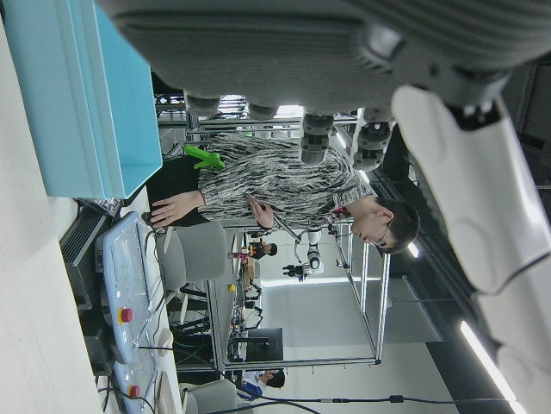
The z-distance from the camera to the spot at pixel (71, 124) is 23 inches.
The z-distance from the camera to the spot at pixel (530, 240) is 4 inches.
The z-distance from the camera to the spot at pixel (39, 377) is 23 inches.
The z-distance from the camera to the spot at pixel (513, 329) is 4 inches.
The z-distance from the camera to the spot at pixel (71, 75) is 22 inches.
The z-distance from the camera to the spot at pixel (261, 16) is 3 inches.
